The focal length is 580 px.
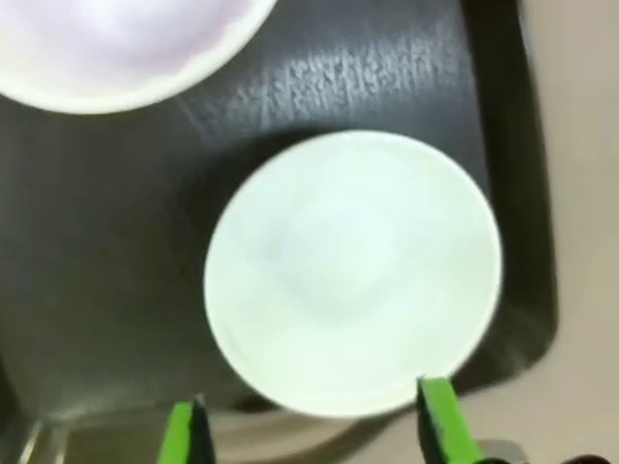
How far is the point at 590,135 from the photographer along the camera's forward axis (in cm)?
26.7

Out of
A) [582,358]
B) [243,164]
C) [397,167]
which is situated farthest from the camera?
[582,358]

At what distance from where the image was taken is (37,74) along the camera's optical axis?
134 mm

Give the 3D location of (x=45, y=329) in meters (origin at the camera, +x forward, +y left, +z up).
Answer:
(0.252, 0.123, -0.047)

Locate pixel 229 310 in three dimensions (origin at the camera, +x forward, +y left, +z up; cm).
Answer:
(20.5, 2.8, -2.8)

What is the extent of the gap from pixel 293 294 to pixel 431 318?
0.054m

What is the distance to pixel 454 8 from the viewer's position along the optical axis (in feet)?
0.786

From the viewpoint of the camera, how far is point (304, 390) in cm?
21.8

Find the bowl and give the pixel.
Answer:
(351, 273)

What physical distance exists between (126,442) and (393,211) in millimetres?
173

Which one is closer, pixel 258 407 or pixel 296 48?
pixel 296 48

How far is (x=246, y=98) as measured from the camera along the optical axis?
0.237m

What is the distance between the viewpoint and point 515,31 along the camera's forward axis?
224 millimetres

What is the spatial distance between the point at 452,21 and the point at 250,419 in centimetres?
21.0

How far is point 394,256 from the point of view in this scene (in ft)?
0.706

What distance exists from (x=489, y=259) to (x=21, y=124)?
19.9cm

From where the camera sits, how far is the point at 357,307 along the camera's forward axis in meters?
0.218

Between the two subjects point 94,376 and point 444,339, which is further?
point 94,376
